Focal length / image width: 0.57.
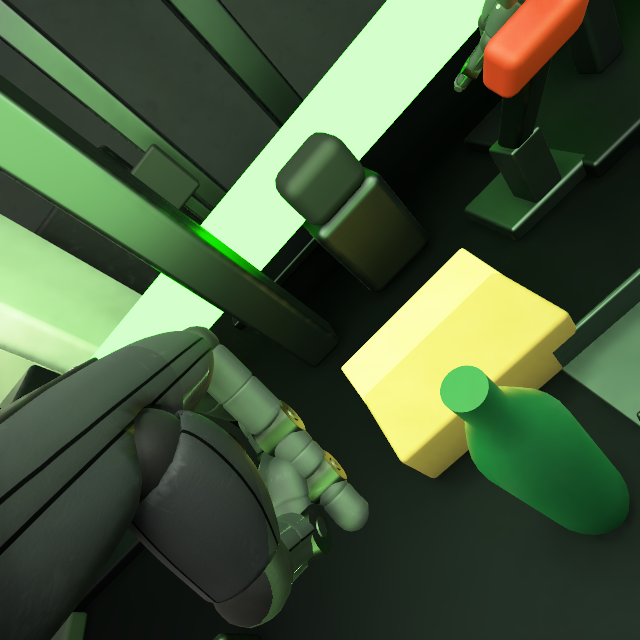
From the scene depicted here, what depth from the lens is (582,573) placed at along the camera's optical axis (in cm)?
25.5

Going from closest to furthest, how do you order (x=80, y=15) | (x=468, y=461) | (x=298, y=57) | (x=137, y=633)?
(x=468, y=461), (x=137, y=633), (x=80, y=15), (x=298, y=57)

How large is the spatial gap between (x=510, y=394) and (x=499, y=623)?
207 millimetres

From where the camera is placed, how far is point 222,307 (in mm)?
456

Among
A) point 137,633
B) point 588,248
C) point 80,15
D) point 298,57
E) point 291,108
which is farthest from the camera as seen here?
point 298,57

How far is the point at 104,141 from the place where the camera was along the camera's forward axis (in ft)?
5.41

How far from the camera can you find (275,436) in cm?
12.1

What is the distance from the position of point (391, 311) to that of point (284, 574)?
0.44 meters

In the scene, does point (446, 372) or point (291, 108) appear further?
point (291, 108)

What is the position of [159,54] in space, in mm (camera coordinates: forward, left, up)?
(1559, 660, 1093)

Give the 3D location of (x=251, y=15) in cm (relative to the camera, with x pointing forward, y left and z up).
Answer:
(158.9, 28.7, 127.7)

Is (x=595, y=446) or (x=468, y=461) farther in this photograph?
(x=468, y=461)

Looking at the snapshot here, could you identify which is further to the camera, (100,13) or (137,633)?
(100,13)

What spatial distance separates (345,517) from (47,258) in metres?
1.06

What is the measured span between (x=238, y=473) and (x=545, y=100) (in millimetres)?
594

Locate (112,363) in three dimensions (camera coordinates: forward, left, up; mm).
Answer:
(83, 45, -9)

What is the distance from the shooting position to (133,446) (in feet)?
0.22

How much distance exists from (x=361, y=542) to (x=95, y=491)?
14.80 inches

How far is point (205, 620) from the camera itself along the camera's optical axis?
45.7 cm

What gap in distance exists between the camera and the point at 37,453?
0.185 ft

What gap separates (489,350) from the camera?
0.32 m

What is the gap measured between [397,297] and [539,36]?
0.31 m

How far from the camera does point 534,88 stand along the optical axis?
29.4 cm
